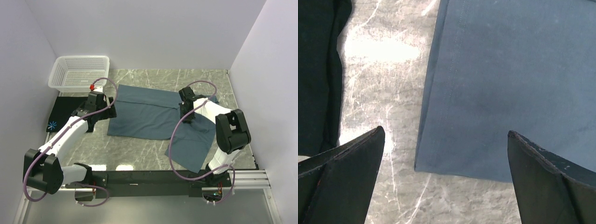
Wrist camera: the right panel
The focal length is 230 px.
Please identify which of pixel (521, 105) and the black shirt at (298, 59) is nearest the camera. black shirt at (298, 59)
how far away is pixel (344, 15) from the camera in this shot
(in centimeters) 22.6
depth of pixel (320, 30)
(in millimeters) 213
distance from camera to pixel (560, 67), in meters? 0.269
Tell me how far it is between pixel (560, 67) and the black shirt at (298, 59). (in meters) 0.276
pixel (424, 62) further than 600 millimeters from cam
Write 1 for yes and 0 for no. 0
